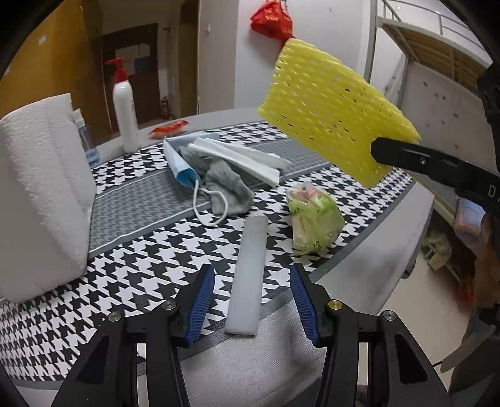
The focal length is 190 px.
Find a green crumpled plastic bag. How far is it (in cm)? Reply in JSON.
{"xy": [314, 219], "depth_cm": 15.6}
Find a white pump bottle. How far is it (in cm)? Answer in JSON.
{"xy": [124, 109], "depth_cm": 25.1}
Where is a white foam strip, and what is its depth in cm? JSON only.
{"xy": [248, 275], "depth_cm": 14.3}
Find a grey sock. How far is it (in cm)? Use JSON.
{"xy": [225, 185], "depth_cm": 20.3}
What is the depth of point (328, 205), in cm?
16.3
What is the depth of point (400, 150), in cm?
9.0
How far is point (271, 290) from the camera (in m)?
0.14
